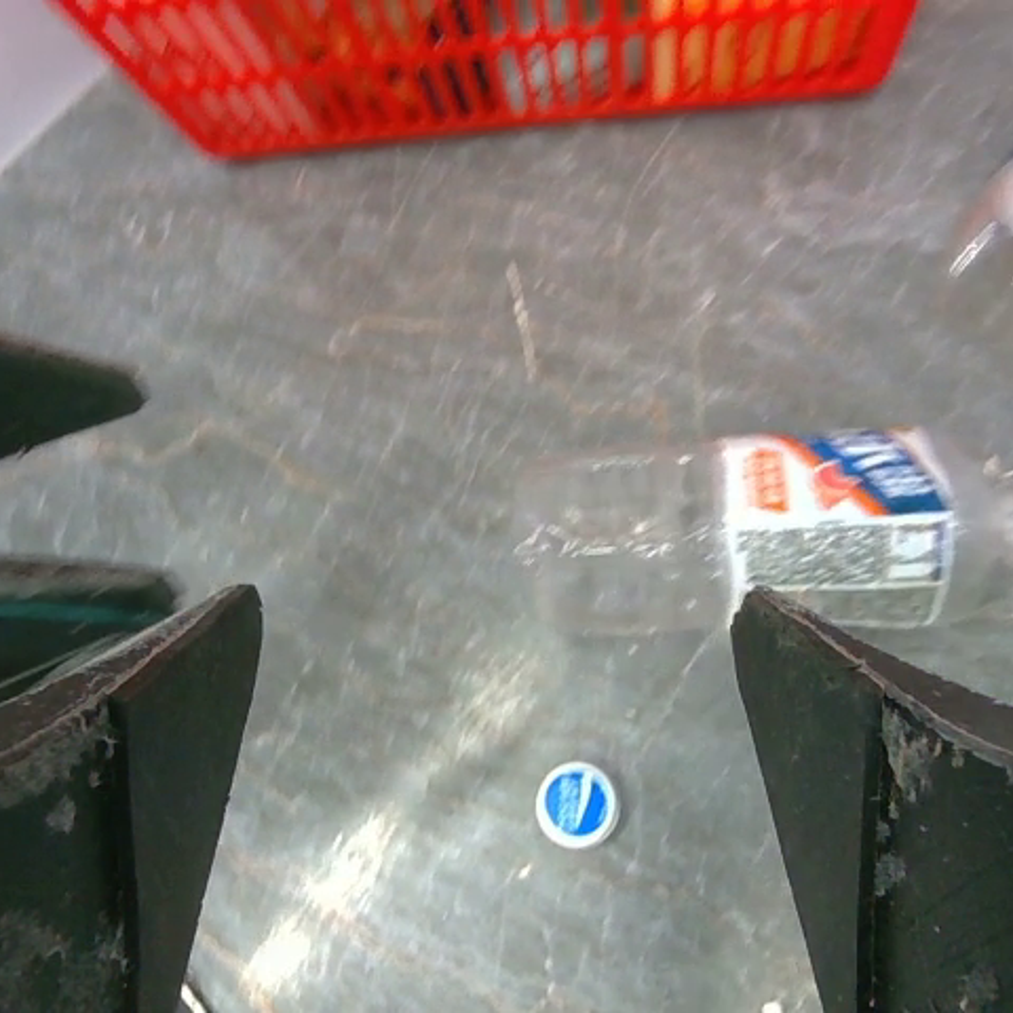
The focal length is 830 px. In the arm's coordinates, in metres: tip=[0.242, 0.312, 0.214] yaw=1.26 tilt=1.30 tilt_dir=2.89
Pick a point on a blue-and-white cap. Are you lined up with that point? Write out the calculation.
Blue-and-white cap: pixel (579, 800)
Where the gripper would land if lowered straight down: (612, 748)
Offset right in the image ≈ -0.012 m
Offset up in the image ≈ -0.021 m
Image right, in the arm's axes = (cos(yaw), sin(yaw)) = (cos(1.26), sin(1.26)) = (0.306, 0.952)
Image up, in the arm's axes = (-sin(yaw), cos(yaw)) = (-0.952, 0.306)
Move = offset right · image right + offset up · image up = -0.012 · (0.306, 0.952) + (-0.021) · (-0.952, 0.306) = (0.016, -0.018) m
New position = tip + move = (0.242, 0.312) + (0.016, -0.018) = (0.258, 0.294) m
Distance to move = √(0.016² + (-0.018)²) = 0.024 m
Lined up (within 0.02 m)? 0.024 ≥ 0.02, so no
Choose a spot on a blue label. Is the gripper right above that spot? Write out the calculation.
Blue label: pixel (864, 463)
Where the gripper would land if lowered straight down: (612, 748)
Offset right in the image ≈ 0.099 m
Offset up in the image ≈ 0.082 m
Image right, in the arm's axes = (cos(yaw), sin(yaw)) = (cos(1.26), sin(1.26)) = (0.306, 0.952)
Image up, in the arm's axes = (-sin(yaw), cos(yaw)) = (-0.952, 0.306)
Move = offset right · image right + offset up · image up = 0.099 · (0.306, 0.952) + 0.082 · (-0.952, 0.306) = (-0.048, 0.119) m
New position = tip + move = (0.242, 0.312) + (-0.048, 0.119) = (0.194, 0.431) m
Distance to move = √((-0.048)² + 0.119²) = 0.128 m
Lined up (within 0.02 m)? 0.128 ≥ 0.02, so no
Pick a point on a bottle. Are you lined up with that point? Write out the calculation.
Bottle: pixel (874, 526)
Where the gripper would land if lowered straight down: (612, 748)
Offset right in the image ≈ 0.097 m
Offset up in the image ≈ 0.057 m
Image right, in the arm's axes = (cos(yaw), sin(yaw)) = (cos(1.26), sin(1.26)) = (0.306, 0.952)
Image up, in the arm's axes = (-sin(yaw), cos(yaw)) = (-0.952, 0.306)
Move = offset right · image right + offset up · image up = 0.097 · (0.306, 0.952) + 0.057 · (-0.952, 0.306) = (-0.025, 0.110) m
New position = tip + move = (0.242, 0.312) + (-0.025, 0.110) = (0.217, 0.422) m
Distance to move = √((-0.025)² + 0.110²) = 0.113 m
Lined up (within 0.02 m)? 0.113 ≥ 0.02, so no
